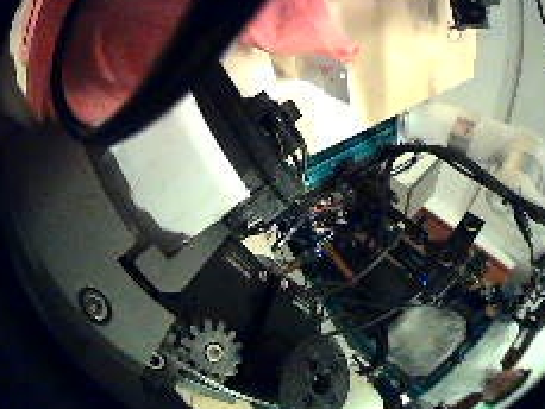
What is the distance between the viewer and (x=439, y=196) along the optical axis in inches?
45.46

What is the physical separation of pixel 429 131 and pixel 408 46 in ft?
0.619

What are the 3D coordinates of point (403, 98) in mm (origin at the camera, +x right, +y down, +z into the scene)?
(224, -170, 217)

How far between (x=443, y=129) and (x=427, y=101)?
3.24 inches

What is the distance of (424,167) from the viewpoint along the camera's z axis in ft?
2.839

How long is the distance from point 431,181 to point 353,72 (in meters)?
1.363

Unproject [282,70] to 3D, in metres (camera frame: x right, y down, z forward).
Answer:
(0.004, -0.131, 0.147)

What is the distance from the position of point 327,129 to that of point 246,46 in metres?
0.143

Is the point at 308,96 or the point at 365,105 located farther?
the point at 365,105

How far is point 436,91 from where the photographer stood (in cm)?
23.2

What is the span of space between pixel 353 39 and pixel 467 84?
1111 mm

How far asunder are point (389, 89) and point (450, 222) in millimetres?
1531

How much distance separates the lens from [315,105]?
7.27 inches

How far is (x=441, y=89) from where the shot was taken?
0.763 feet

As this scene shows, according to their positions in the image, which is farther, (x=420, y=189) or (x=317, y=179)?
(x=420, y=189)

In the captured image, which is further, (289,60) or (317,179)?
(317,179)

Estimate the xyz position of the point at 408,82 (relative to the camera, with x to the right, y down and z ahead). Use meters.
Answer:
(0.227, -0.193, 0.196)

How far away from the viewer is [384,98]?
0.207m

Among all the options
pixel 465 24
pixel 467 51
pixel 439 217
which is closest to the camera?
pixel 465 24

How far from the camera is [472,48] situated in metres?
0.164

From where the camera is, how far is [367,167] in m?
0.367

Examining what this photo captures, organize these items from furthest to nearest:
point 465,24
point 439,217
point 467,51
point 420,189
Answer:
point 439,217 > point 420,189 > point 467,51 > point 465,24

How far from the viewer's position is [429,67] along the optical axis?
185mm
